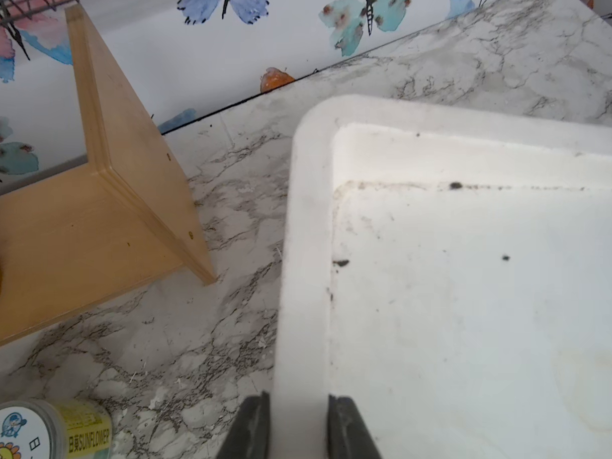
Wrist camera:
### For this image, determine the depth of point column 243, row 380. No need to be exact. Reply in plain English.
The camera sees point column 243, row 380 at a depth of 34 centimeters.

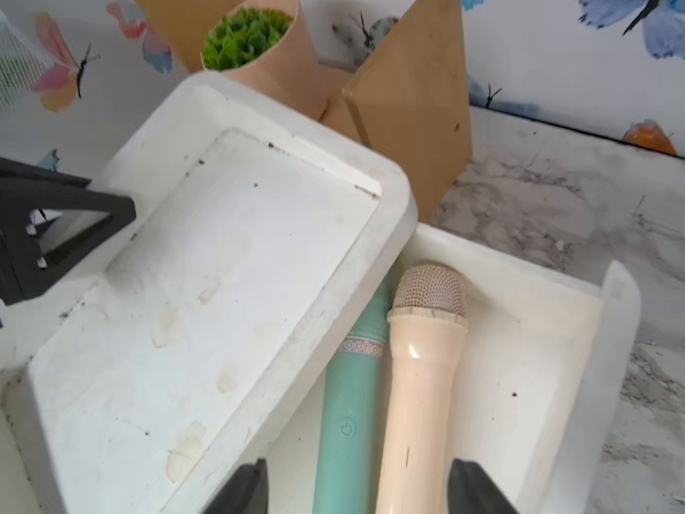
### For this image, determine the depth of point column 127, row 65. No need to be exact. Reply in plain English.
The camera sees point column 127, row 65 at a depth of 62 centimeters.

